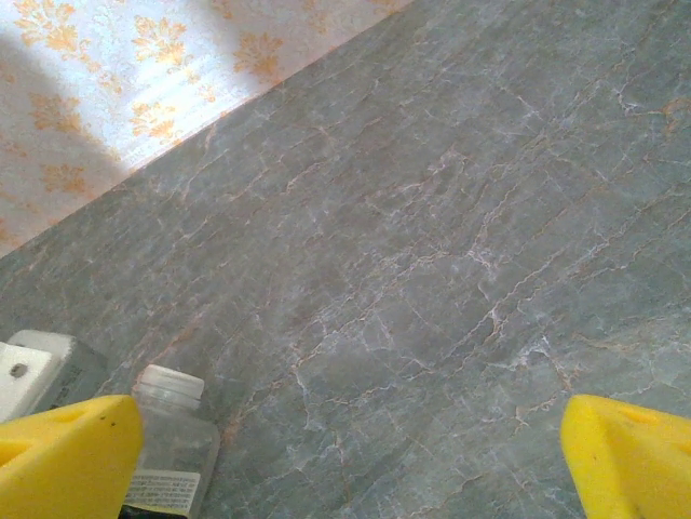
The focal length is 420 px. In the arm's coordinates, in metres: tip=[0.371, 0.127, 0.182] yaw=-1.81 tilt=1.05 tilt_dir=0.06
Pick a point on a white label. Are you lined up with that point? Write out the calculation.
White label: pixel (166, 489)
Spot straight below the gripper: (491, 462)
Gap right in the image ≈ -0.180 m
Gap up in the image ≈ -0.012 m
Image right, in the arm's axes = (cos(yaw), sin(yaw)) = (cos(-1.81), sin(-1.81)) = (-0.237, -0.972)
Image up, in the arm's axes = (-sin(yaw), cos(yaw)) = (0.972, -0.237)
Move = gap right × image right + gap up × image up = -0.180 × (-0.237, -0.972) + (-0.012) × (0.972, -0.237) = (0.031, 0.178) m
Target = tip + move = (0.371, 0.127) + (0.031, 0.178) = (0.402, 0.305) m
Length of the move = √(0.031² + 0.178²) = 0.181 m
Lined up (within 0.02 m)? 0.181 ≥ 0.02, so no
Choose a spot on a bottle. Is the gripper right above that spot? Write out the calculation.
Bottle: pixel (171, 388)
Spot straight below the gripper: (491, 462)
Gap right in the image ≈ -0.186 m
Gap up in the image ≈ 0.045 m
Image right, in the arm's axes = (cos(yaw), sin(yaw)) = (cos(-1.81), sin(-1.81)) = (-0.237, -0.972)
Image up, in the arm's axes = (-sin(yaw), cos(yaw)) = (0.972, -0.237)
Move = gap right × image right + gap up × image up = -0.186 × (-0.237, -0.972) + 0.045 × (0.972, -0.237) = (0.088, 0.170) m
Target = tip + move = (0.371, 0.127) + (0.088, 0.170) = (0.459, 0.297) m
Length of the move = √(0.088² + 0.170²) = 0.191 m
Lined up (within 0.02 m)? 0.191 ≥ 0.02, so no
